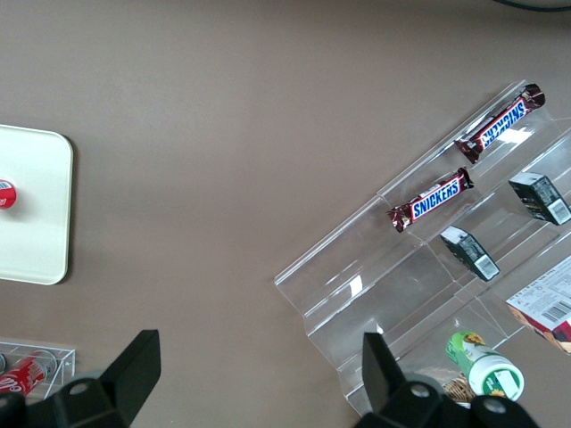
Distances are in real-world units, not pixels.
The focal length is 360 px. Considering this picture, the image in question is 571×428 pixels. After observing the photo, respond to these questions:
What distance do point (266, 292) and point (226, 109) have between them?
0.319 meters

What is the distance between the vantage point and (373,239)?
1.975 ft

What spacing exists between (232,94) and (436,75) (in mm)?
333

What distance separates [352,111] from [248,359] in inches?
18.57

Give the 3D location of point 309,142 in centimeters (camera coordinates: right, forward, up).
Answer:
(3.0, 59.0, 11.5)

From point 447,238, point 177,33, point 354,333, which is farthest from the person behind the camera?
point 354,333

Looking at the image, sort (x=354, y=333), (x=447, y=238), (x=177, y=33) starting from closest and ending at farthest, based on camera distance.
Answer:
(x=447, y=238) → (x=177, y=33) → (x=354, y=333)

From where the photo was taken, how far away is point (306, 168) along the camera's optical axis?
596mm

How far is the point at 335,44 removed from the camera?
0.567 metres

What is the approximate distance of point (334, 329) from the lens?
2.009 feet

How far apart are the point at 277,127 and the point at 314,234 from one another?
0.189m

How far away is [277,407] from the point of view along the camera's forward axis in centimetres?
64.9

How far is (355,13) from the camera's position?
1.840ft

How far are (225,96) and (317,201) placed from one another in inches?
9.08

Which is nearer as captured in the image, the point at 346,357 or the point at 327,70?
the point at 327,70

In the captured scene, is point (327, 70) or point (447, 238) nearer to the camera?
point (447, 238)

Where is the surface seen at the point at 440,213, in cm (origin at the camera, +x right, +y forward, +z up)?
(24.2, 57.5, -0.4)

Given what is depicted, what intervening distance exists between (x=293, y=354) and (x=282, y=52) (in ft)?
1.698

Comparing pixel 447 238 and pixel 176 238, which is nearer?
pixel 447 238

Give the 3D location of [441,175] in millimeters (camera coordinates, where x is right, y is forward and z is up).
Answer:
(249, 588, 60)

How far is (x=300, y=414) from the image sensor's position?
25.55 inches

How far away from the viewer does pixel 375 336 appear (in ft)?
0.434

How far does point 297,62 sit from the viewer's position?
0.571m
